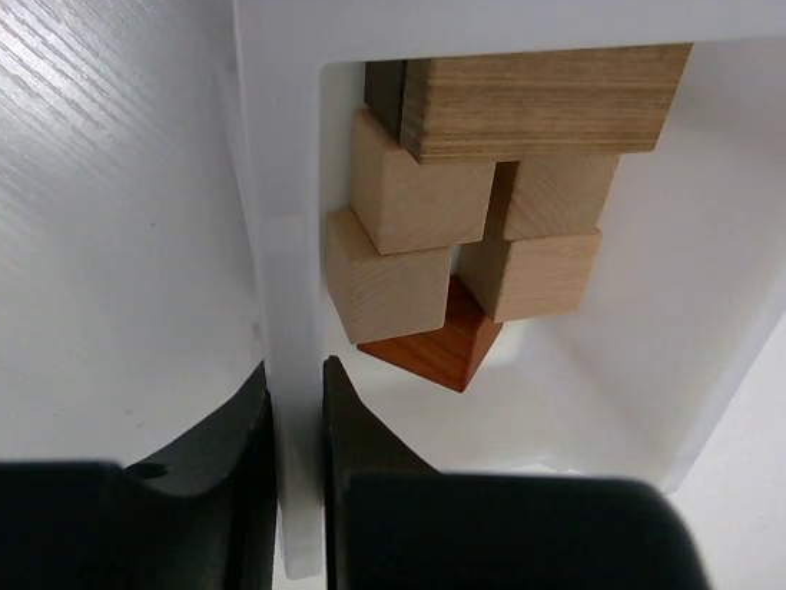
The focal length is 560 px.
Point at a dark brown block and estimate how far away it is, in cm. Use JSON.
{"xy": [447, 355], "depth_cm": 17.6}
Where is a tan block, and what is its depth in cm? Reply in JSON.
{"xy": [411, 206], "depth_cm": 14.0}
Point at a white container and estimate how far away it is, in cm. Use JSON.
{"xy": [663, 331], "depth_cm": 16.5}
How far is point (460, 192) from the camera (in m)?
0.140
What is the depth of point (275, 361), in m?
0.105
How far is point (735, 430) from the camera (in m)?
0.309
